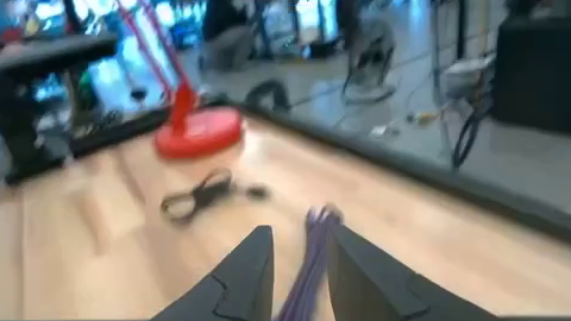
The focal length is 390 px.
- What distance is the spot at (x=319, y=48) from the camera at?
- 482.7 cm
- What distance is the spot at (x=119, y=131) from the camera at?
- 70.4 cm
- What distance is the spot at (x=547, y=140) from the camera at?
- 212.0 cm
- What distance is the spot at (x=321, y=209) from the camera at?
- 40.0 cm
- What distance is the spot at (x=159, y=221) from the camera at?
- 42.8 cm
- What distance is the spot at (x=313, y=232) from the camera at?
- 35.4 cm
